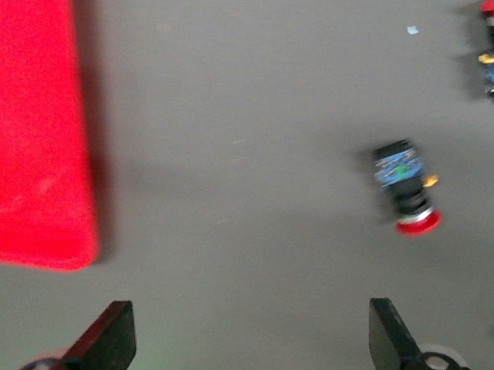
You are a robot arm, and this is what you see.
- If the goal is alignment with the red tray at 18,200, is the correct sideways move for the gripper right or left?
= left
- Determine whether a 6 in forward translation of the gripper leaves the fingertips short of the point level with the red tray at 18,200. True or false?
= True.
